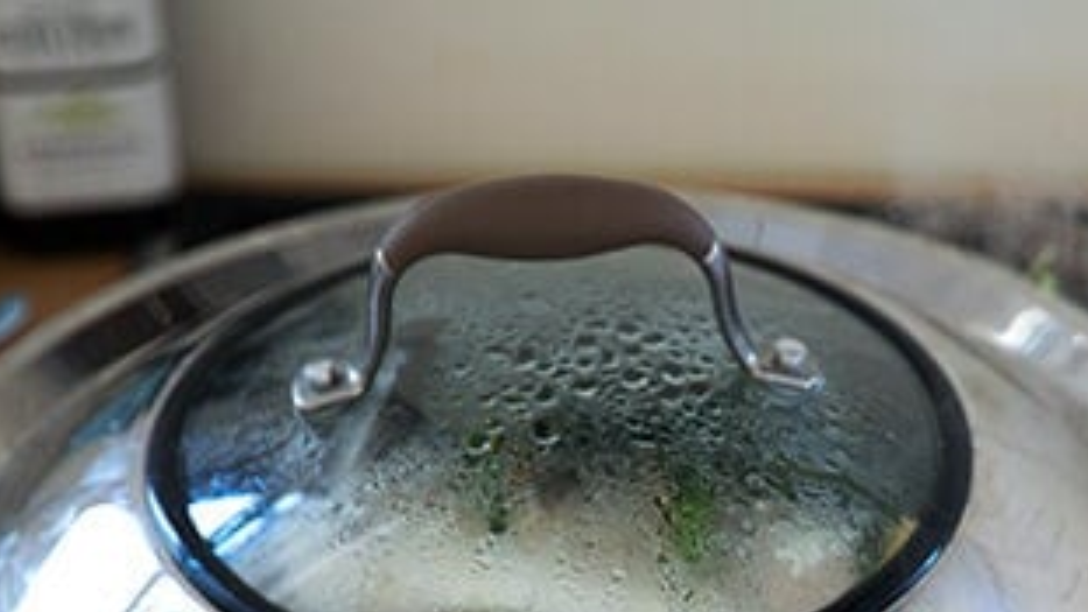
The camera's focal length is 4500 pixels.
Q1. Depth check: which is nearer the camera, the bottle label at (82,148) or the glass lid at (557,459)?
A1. The glass lid.

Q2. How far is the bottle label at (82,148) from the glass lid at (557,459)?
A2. 0.372 metres.

